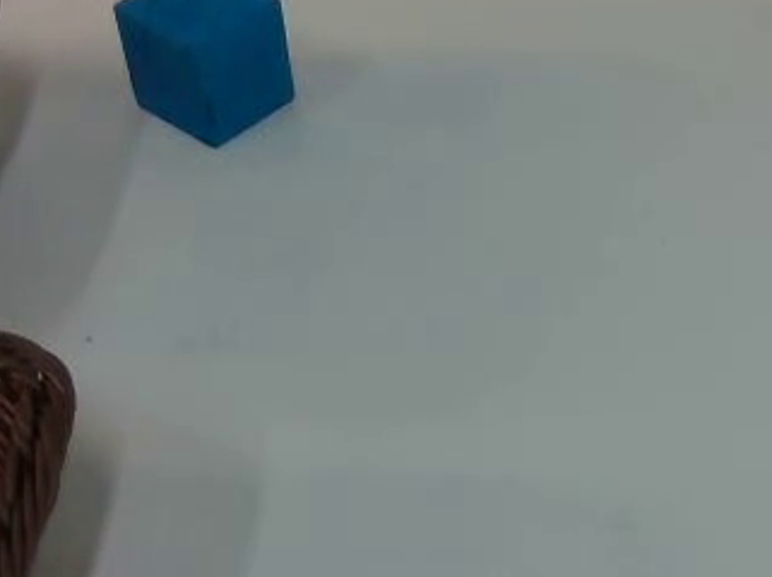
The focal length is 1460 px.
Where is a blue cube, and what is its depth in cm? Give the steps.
Location: (205, 49)
Endpoints: (134, 93), (282, 12)
Size in the image = √((282 − 134)² + (93 − 12)²) = 169 px
True size ≈ 7.4 cm
Distance from the camera = focal length × true size / size in the image = 1460 × 7.4 / 169 = 63.9 cm
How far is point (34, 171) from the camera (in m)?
0.62
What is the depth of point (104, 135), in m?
0.63
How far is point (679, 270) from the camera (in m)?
0.58
